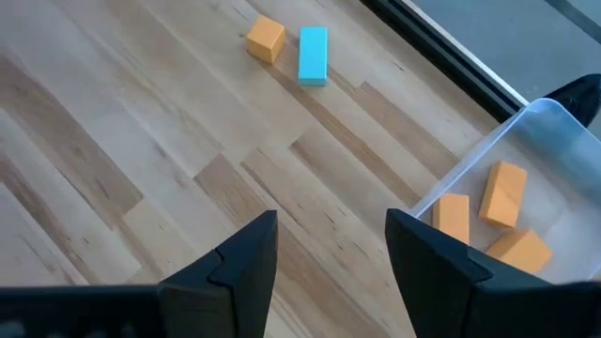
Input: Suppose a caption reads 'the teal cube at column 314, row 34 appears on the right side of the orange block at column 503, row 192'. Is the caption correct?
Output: no
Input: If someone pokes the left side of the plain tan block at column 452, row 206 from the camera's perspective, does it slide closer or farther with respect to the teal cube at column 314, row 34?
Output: farther
